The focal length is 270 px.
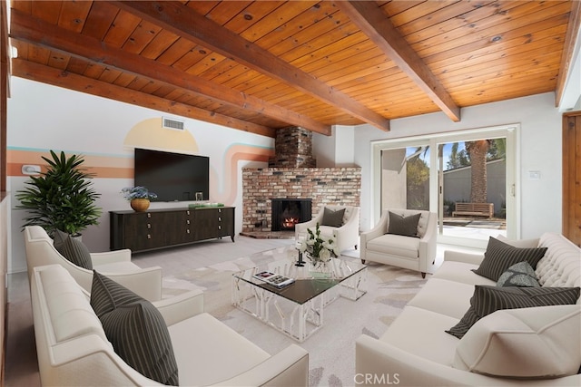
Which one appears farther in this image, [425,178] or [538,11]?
[425,178]

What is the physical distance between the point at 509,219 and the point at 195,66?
552 centimetres

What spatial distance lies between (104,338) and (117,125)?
14.4 ft

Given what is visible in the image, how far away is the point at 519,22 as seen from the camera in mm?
2420

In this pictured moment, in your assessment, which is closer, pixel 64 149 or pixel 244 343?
pixel 244 343

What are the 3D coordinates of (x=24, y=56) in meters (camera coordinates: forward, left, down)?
(3.32, 3.24, -1.67)

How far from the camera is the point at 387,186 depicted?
20.1ft

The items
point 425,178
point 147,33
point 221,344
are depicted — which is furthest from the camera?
point 425,178

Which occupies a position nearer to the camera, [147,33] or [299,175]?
[147,33]

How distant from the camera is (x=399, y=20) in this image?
2422 mm

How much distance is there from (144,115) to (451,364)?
5059 millimetres

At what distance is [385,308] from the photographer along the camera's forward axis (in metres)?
2.49

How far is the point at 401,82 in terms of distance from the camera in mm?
3812

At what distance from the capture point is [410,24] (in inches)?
97.1

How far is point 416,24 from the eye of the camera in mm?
2463

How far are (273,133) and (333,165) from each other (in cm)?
172

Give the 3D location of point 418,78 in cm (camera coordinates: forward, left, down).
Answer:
(309, -145, -131)

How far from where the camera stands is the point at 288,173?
20.4 feet

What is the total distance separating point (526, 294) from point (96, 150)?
500 cm

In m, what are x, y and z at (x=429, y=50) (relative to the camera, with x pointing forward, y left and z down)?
(2.91, -1.49, -1.53)

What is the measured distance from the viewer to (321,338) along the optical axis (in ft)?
6.62

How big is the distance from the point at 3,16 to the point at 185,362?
300 centimetres

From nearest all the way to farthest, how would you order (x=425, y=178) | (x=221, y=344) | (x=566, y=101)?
1. (x=221, y=344)
2. (x=566, y=101)
3. (x=425, y=178)
